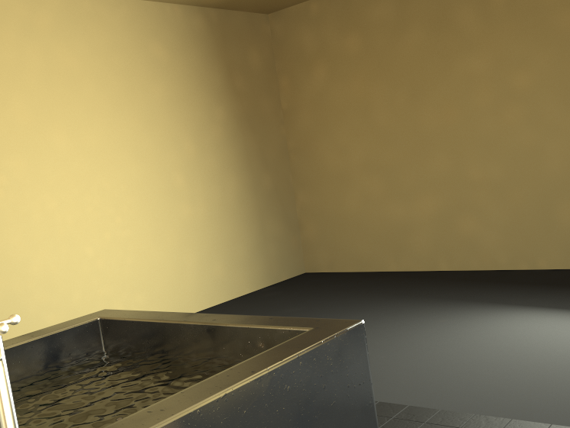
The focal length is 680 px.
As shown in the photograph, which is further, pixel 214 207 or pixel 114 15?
pixel 214 207

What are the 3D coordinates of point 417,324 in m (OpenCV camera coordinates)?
(0.86, 0.72, 4.42)

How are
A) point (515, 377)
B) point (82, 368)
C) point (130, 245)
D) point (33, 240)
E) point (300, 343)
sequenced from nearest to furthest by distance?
1. point (300, 343)
2. point (82, 368)
3. point (515, 377)
4. point (33, 240)
5. point (130, 245)

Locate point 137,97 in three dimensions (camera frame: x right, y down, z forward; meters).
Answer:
(-1.20, -0.95, 5.47)

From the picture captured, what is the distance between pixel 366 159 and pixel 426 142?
63cm

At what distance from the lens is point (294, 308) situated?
17.8 ft

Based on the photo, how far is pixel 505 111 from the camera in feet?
18.3

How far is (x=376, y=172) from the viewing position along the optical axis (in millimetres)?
6372

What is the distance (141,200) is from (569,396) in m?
3.56

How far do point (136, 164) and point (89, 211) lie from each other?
609 mm

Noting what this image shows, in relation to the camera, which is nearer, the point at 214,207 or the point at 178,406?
the point at 178,406

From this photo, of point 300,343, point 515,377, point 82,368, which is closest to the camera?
point 300,343

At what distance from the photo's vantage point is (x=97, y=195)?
509cm

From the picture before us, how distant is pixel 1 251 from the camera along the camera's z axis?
446 centimetres

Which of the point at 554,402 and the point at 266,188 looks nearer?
the point at 554,402

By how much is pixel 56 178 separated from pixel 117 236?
0.67m

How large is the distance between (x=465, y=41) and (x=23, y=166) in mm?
3627

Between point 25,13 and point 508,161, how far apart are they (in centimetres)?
388

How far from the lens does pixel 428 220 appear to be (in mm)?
6121

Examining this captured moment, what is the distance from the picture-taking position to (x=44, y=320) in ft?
15.3

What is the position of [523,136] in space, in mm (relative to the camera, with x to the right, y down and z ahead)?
(1897, -619, 5505)

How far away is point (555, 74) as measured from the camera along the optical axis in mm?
5291

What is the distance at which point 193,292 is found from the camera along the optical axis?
5.80m
